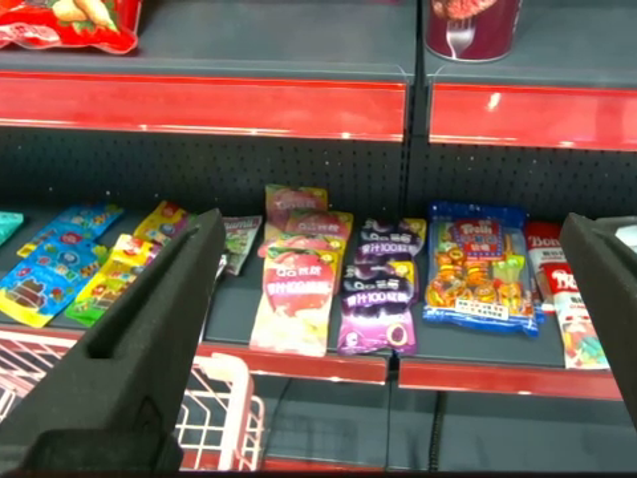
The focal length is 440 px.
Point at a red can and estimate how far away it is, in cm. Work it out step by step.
Pixel: (471, 24)
Edges: (427, 30), (514, 30)
Size in pixels = 514 − 427 = 87 px
Physical size ≈ 6.6 cm
Depth = focal length × physical size ÷ size in pixels = 440 × 6.6 ÷ 87 = 33.4 cm
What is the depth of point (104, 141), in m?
0.770
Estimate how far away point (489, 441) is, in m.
0.943
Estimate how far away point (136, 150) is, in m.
0.776
